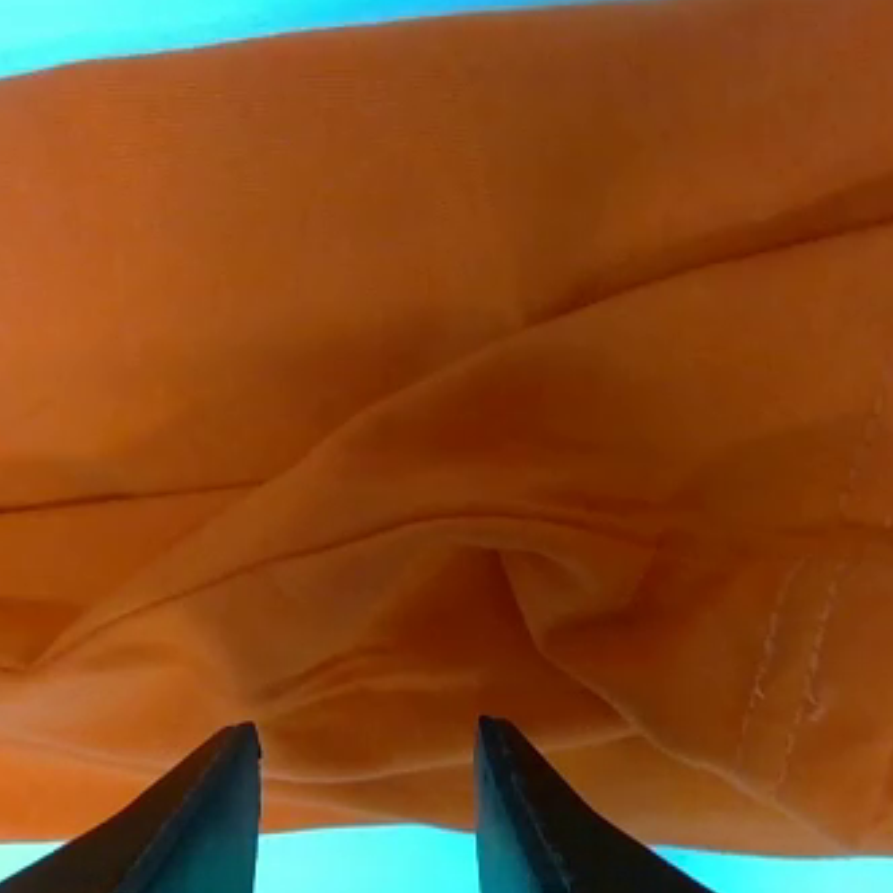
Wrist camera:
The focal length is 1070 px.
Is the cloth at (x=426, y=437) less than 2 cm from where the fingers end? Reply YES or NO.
NO
